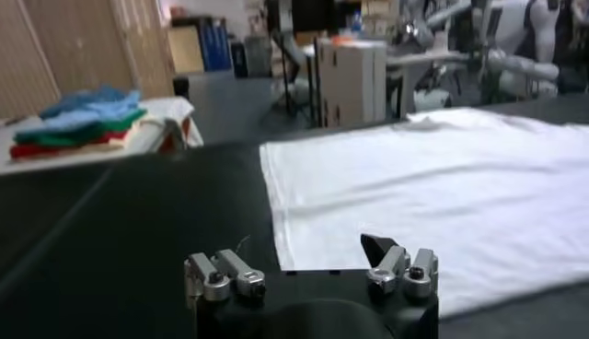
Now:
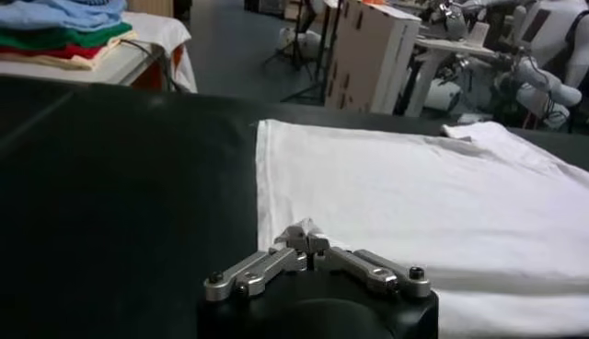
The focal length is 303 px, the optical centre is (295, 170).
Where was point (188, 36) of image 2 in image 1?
[191, 107]
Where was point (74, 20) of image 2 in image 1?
[105, 115]
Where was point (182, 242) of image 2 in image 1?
[217, 237]
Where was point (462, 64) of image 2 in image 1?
[441, 71]
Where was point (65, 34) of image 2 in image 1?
[101, 126]
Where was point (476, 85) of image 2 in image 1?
[465, 87]
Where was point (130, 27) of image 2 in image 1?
[145, 110]
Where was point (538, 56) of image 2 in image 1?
[505, 46]
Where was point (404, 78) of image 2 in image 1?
[388, 96]
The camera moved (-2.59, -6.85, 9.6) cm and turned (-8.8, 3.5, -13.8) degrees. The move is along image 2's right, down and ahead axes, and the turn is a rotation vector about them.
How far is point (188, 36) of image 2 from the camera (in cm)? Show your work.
Match in image 1: (191, 107)
Lens distortion: small
Corrected for the turn = (191, 107) rotated by (8.8, -3.5, 13.8) degrees = (189, 27)
Parallax in y = 27 - 36 = -9 px, too small to triangulate
Estimated depth ≈ 98.6 cm
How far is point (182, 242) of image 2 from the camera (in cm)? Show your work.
Match in image 1: (217, 237)
Lens distortion: small
Corrected for the turn = (217, 237) rotated by (8.8, -3.5, 13.8) degrees = (190, 168)
Parallax in y = 168 - 242 = -74 px
Pixels from centre = 168 - 170 = -2 px
Depth = (focal length · move down - pixels from centre · move ahead) / parallax = (303 · (-6.85) - (-2) · 9.6) / (-74) = (-2075.55 - (-19.2)) / (-74) = -2056.35 / (-74) = 27.8 cm
